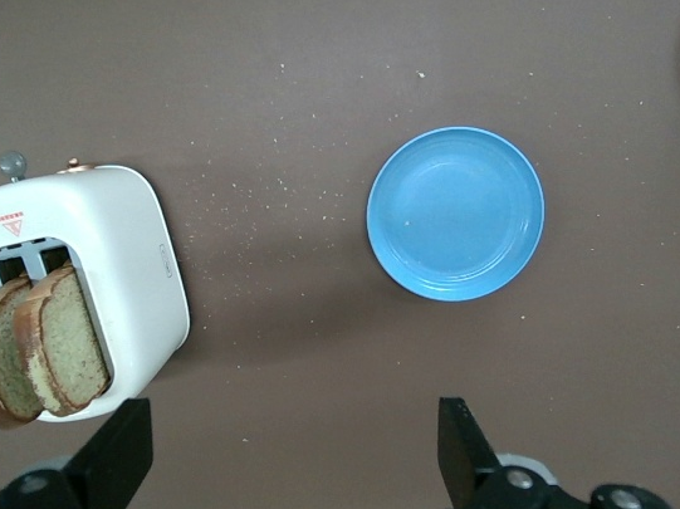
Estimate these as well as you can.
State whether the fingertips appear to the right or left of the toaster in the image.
right
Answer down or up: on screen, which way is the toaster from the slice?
up
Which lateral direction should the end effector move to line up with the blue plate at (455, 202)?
right
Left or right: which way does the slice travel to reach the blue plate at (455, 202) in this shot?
right
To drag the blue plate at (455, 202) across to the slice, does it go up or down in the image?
down
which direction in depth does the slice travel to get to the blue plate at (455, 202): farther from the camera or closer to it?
farther
